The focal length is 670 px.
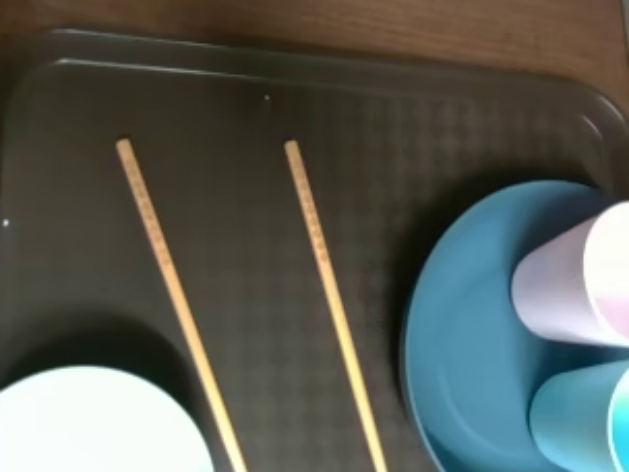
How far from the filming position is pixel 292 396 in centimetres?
36.5

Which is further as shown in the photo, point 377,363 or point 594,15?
point 594,15

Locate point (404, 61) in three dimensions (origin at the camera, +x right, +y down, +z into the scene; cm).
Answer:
(5.6, -10.9, 42.8)

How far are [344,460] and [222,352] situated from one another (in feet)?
0.30

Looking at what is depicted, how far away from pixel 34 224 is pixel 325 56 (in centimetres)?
19.4

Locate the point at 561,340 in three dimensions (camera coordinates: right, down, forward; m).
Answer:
(0.145, 0.062, 0.393)

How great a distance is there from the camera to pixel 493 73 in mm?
445

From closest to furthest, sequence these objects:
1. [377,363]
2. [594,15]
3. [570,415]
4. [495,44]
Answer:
[570,415], [377,363], [495,44], [594,15]

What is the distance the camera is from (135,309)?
13.81 inches

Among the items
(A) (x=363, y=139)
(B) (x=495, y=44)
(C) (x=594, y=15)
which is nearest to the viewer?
(A) (x=363, y=139)

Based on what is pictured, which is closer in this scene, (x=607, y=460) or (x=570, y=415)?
(x=607, y=460)

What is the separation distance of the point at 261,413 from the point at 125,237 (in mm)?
119

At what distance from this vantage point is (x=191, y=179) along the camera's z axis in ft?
1.23

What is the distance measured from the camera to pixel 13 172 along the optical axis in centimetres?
34.7

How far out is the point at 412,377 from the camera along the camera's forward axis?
37.2cm

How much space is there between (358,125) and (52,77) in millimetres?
174

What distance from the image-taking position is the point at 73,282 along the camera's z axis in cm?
34.5

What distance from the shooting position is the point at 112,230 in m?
0.36

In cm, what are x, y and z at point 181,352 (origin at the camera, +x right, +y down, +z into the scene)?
(-7.1, 6.2, 35.3)

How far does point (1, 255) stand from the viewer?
1.106 feet

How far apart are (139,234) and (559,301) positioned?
0.746ft

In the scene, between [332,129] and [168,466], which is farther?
[332,129]

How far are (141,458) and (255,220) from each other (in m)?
0.14
